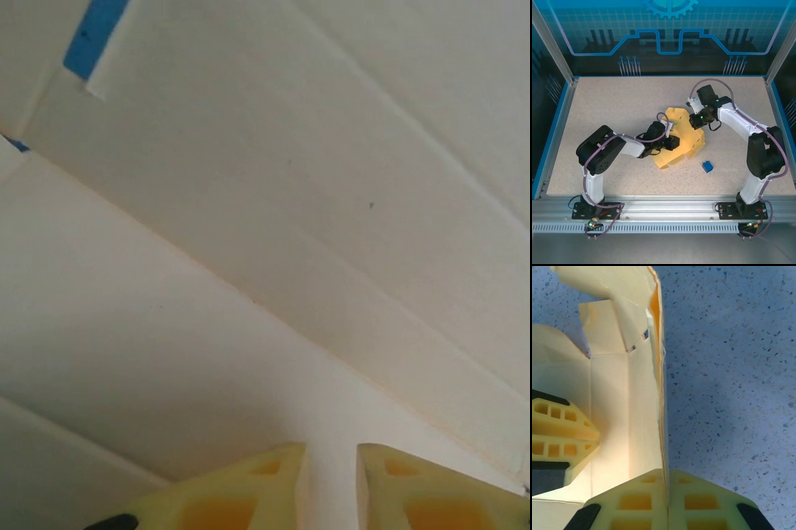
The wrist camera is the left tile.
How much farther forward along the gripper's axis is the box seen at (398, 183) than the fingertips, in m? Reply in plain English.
Looking down the gripper's axis, the fingertips are behind the box seen at (398, 183) by 0.027 metres.

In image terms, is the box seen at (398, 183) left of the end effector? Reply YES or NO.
NO

